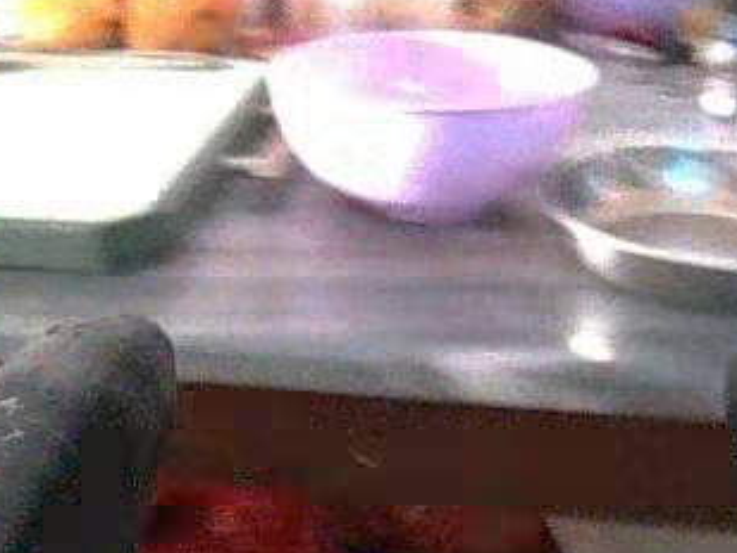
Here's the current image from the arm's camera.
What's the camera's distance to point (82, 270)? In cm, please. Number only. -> 38.1
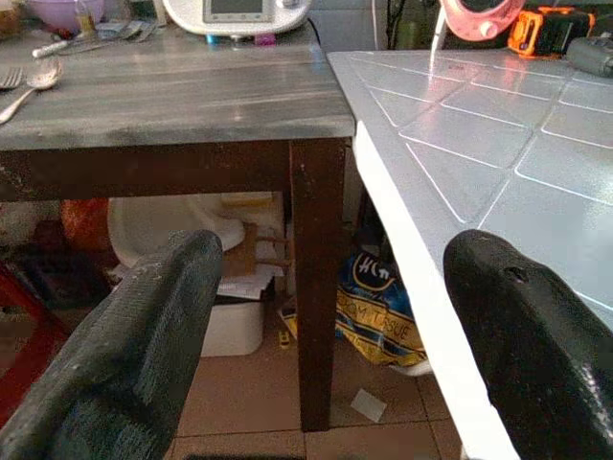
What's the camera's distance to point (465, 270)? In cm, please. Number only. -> 9.3
